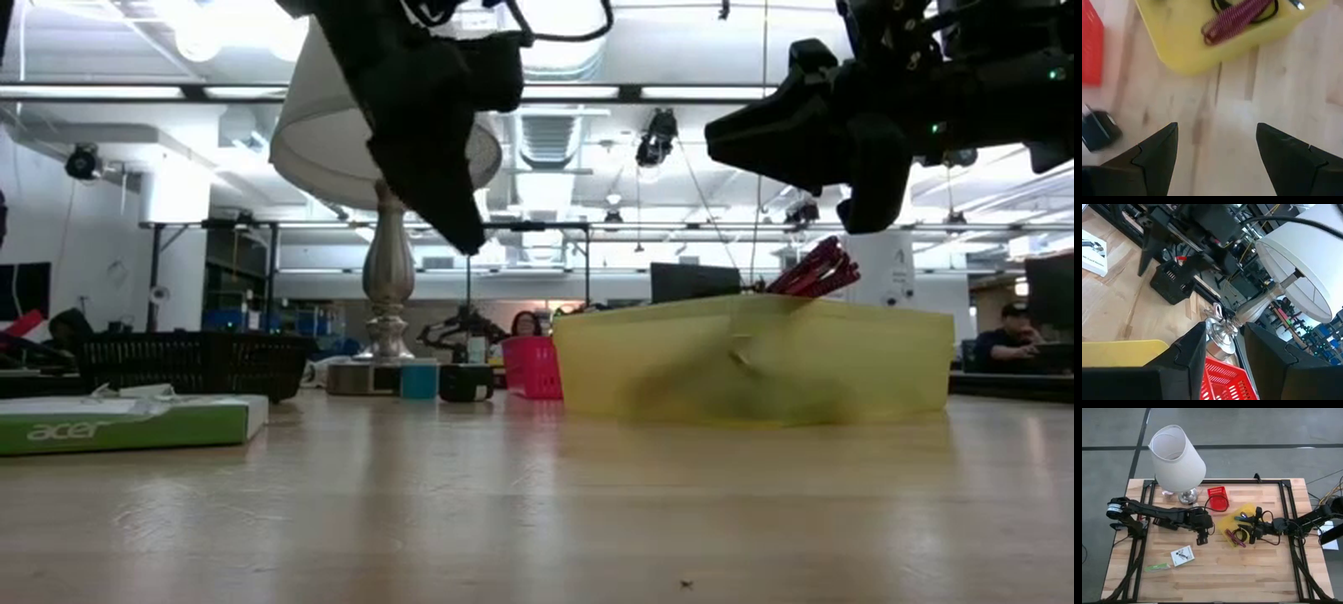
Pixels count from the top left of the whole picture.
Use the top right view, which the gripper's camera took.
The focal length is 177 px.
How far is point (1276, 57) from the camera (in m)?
0.230
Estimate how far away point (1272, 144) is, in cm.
8.7
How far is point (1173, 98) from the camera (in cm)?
22.8
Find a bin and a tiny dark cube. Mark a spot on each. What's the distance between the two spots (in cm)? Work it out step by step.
Bin: at (1190, 49), depth ≈ 23.8 cm
Tiny dark cube: at (1097, 130), depth ≈ 19.7 cm
Gap across the image ≈ 14.4 cm
Depth gap = 23.8 - 19.7 = 4.1 cm
Straight-line distance = √(gap across the image² + depth gap²) = √(14.4² + 4.1²) = 15.0 cm
